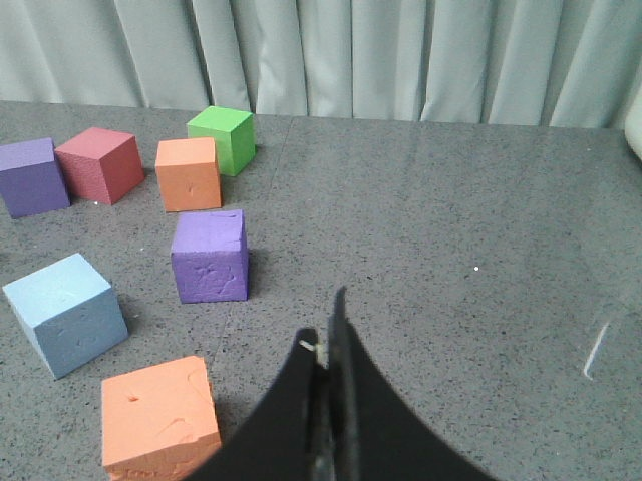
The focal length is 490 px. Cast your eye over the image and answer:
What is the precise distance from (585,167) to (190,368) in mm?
565

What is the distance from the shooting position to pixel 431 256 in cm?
50.2

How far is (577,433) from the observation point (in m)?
0.35

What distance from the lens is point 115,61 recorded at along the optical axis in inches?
29.45

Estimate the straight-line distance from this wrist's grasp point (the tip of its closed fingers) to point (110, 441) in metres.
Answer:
0.22

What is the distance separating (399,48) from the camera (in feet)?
2.31

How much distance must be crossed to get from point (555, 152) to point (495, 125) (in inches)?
4.00

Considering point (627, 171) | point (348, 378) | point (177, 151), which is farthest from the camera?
point (627, 171)

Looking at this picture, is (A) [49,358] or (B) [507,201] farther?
(B) [507,201]

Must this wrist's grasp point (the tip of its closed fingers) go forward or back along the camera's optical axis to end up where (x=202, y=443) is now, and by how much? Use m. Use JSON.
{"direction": "forward", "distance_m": 0.169}

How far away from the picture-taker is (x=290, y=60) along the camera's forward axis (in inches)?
28.20

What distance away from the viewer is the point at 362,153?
0.67 meters

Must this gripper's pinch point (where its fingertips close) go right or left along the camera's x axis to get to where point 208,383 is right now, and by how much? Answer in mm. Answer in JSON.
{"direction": "left", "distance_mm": 72}

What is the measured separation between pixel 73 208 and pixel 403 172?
39.5 centimetres

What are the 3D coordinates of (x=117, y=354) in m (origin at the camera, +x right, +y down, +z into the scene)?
(-0.162, 0.102, 0.403)

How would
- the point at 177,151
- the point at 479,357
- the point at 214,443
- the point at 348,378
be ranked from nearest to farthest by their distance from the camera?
the point at 348,378, the point at 214,443, the point at 479,357, the point at 177,151

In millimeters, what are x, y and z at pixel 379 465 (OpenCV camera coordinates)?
(8, 30, 63)

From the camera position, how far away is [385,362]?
0.40 meters

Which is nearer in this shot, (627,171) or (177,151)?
(177,151)

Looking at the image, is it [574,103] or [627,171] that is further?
[574,103]

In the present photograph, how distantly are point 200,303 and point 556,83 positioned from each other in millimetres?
591

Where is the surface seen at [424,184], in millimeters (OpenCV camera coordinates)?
(132, -54, 610)

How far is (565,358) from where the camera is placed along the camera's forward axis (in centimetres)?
40.3

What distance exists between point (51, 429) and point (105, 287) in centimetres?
10.4

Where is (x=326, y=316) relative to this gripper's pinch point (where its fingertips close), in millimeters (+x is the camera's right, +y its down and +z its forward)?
(4, 45, 319)

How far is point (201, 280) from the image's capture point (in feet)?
1.41

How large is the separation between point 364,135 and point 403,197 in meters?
0.16
